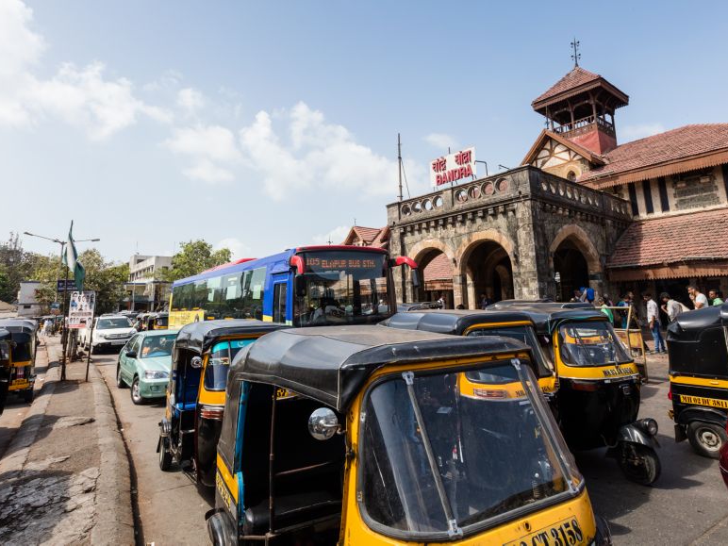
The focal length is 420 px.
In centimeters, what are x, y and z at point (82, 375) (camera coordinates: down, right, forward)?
(336, -915, 1421)

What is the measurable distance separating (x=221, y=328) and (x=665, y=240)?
18.1 m

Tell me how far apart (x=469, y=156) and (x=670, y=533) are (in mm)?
17917

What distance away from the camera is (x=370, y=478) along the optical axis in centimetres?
199

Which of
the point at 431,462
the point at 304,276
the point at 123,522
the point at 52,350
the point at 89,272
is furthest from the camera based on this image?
the point at 89,272

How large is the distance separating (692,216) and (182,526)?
20716 mm

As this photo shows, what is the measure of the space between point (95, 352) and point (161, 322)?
316 centimetres

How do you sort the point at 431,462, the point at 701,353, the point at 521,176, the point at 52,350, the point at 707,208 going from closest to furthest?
the point at 431,462 → the point at 701,353 → the point at 521,176 → the point at 707,208 → the point at 52,350

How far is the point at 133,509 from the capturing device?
487cm

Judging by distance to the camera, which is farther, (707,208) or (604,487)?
(707,208)

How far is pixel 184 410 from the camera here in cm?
546

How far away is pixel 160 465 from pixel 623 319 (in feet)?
47.5

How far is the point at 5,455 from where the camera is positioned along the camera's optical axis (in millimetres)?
6861

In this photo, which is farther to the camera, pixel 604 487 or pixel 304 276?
pixel 304 276

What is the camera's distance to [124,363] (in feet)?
38.1

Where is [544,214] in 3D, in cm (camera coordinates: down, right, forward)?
(-203, 629, 1418)

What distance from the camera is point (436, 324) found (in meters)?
6.33

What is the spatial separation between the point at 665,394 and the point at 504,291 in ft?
45.4

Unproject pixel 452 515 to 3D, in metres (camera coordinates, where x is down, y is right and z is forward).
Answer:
(1.08, 0.40, 1.84)

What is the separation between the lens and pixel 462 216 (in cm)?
1573

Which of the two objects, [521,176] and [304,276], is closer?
[304,276]

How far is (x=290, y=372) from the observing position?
8.26 feet

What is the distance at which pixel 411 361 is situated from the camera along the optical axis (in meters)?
2.10
